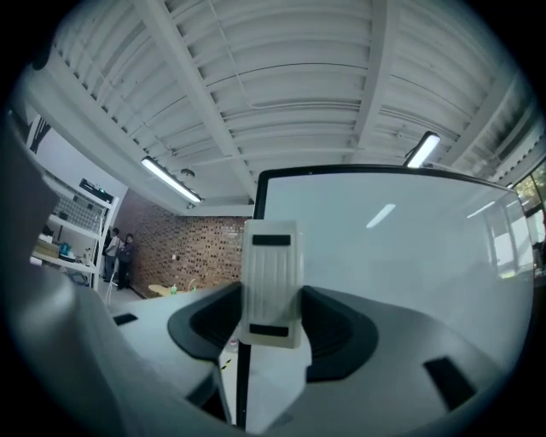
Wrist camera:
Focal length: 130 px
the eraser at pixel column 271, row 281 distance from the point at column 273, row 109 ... 152.2 cm
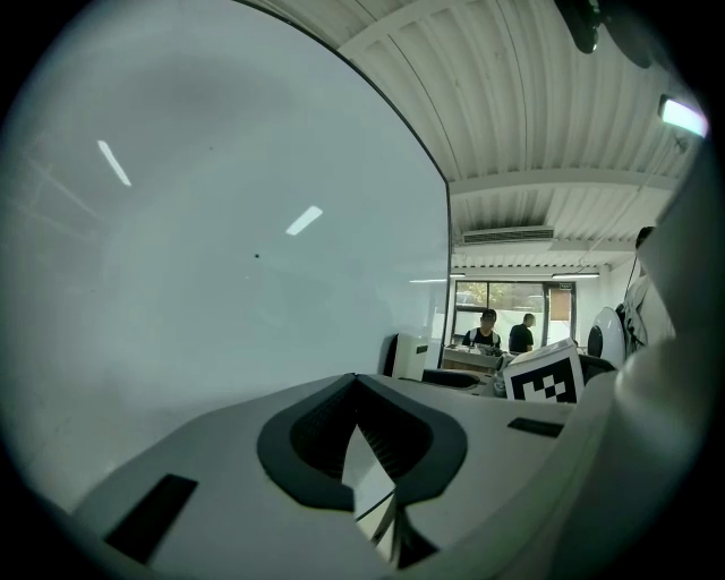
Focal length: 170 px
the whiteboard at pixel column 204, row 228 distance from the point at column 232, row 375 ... 10.3 cm
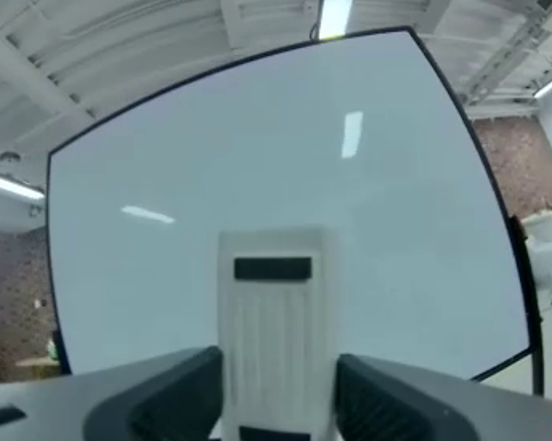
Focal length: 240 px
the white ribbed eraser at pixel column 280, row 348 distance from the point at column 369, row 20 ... 254.4 cm
